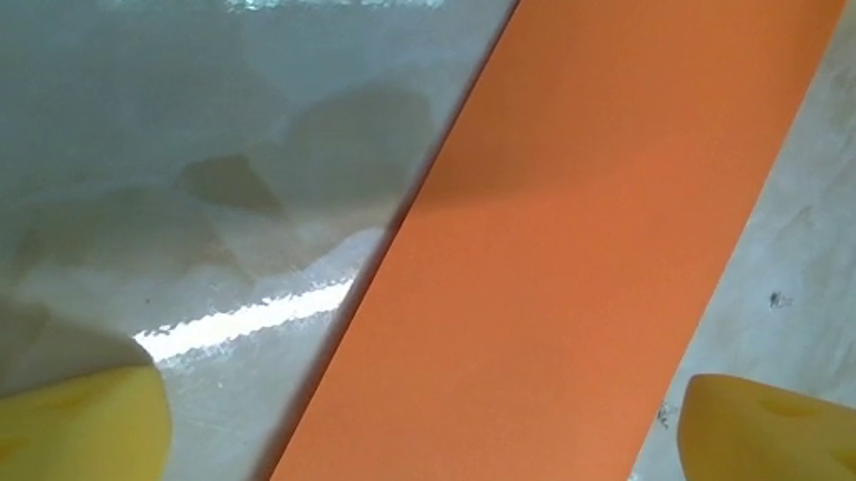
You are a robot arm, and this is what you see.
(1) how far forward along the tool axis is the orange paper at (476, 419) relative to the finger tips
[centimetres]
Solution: 2.9 centimetres from the fingertips.
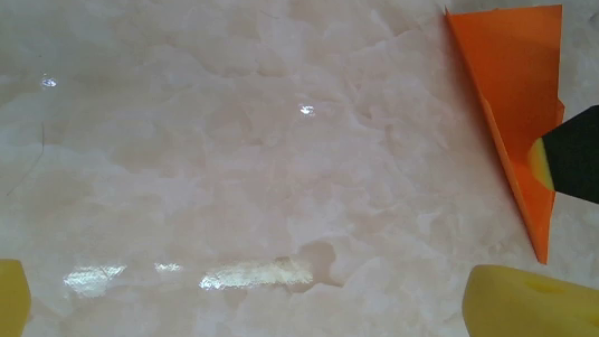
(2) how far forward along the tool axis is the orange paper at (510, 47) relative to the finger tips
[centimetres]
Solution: 26.4 centimetres from the fingertips.
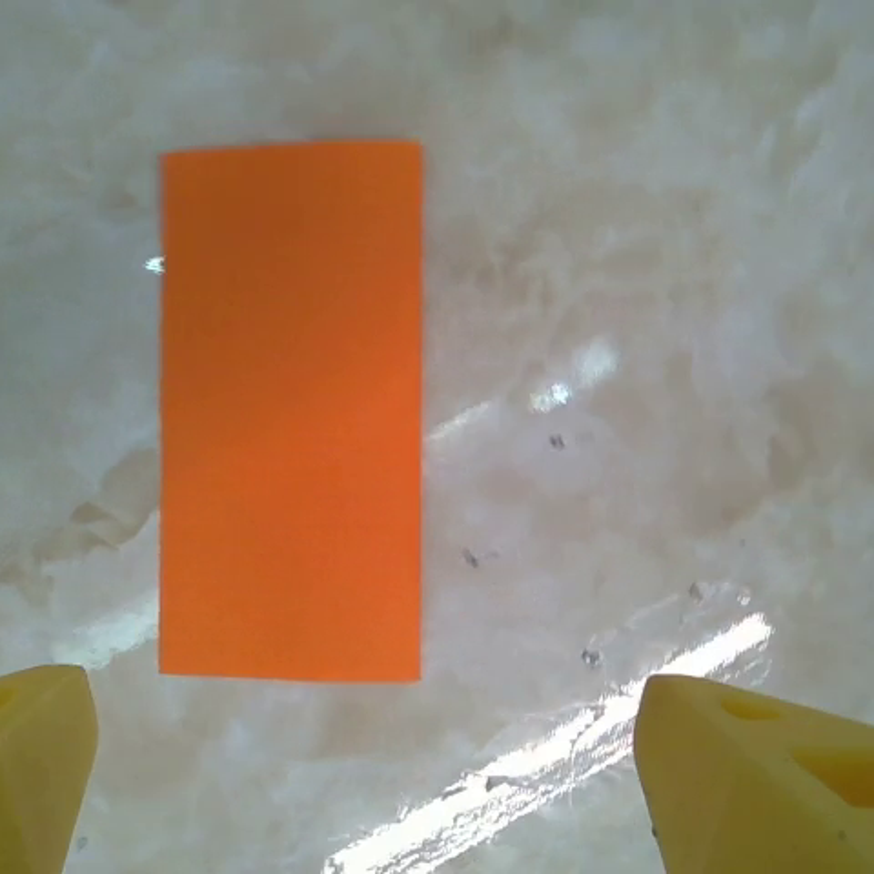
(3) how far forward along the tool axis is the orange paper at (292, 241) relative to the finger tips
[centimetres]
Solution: 19.9 centimetres from the fingertips.
